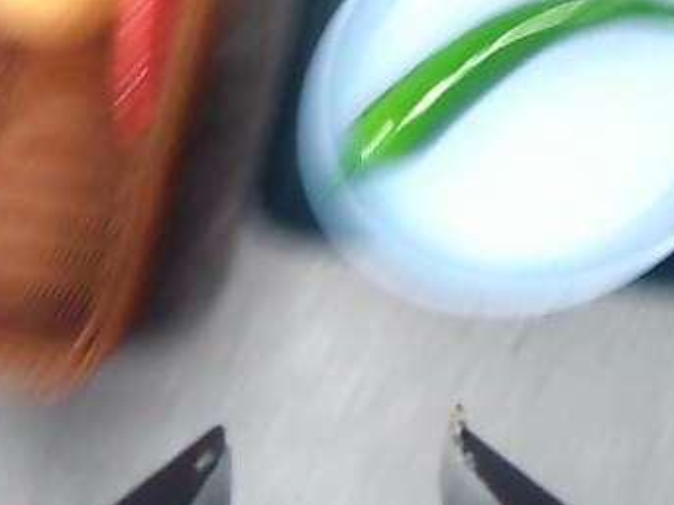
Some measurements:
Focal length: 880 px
For this image, determine the depth of point <291, 223>. [centimetres] Return JSON. Answer: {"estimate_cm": 43.7}
Need the closer of point <191, 317> and point <454, 407> to the camera. Return JSON. Answer: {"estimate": "point <454, 407>"}
Estimate how far from the lens point <504, 368> is. [centimetres] Return JSON. Answer: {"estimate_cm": 37.9}
